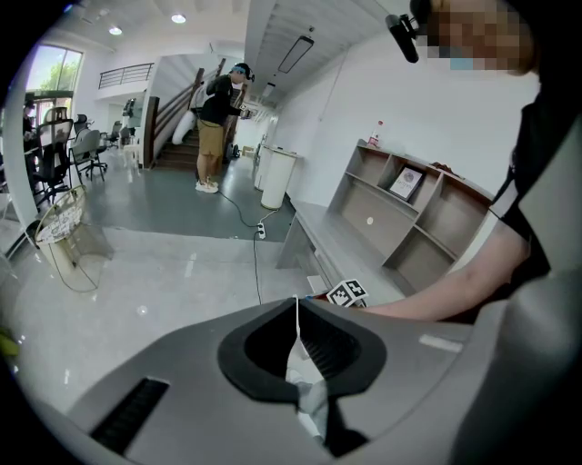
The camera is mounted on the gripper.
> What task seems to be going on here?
Someone seems to be handling or testing a gripper device, though the exact task isn't clear.
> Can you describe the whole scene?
A grey gripper with a black opening fills the bottom of the view, and a person on the right reaches toward a small item with black-and-white square markers. Behind it are a grey desk with open shelves against a white wall, and a shiny floor with cables running across it. Farther back, a person in a dark top and tan shorts stands near a staircase, with office chairs by a window on the left.
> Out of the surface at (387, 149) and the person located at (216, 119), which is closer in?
The surface at (387, 149) is the nearer one.
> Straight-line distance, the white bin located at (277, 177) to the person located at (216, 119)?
About 104 cm, straight-line.
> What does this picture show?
It is a wide, fisheye-style view over a grey gripper in a bright indoor space, with a person's arm reaching in from the right and another person standing in the background.
